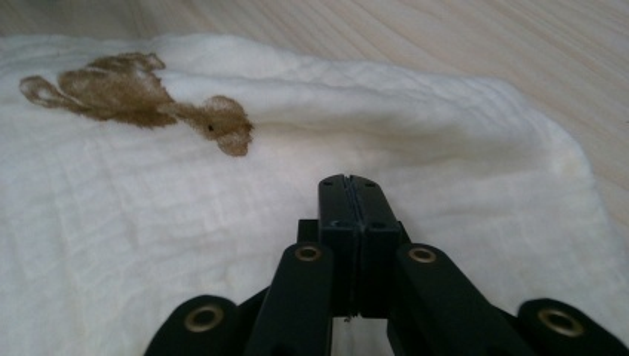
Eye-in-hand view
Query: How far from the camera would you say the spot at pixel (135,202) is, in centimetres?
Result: 11.8 centimetres
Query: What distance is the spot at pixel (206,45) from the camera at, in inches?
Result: 4.6 inches
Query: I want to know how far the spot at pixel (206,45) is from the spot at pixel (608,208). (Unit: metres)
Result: 0.157 metres
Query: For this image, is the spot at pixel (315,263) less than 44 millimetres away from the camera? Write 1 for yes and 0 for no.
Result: 0
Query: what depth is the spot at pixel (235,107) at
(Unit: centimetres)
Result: 9.7 centimetres
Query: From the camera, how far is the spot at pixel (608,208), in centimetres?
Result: 11.5 centimetres
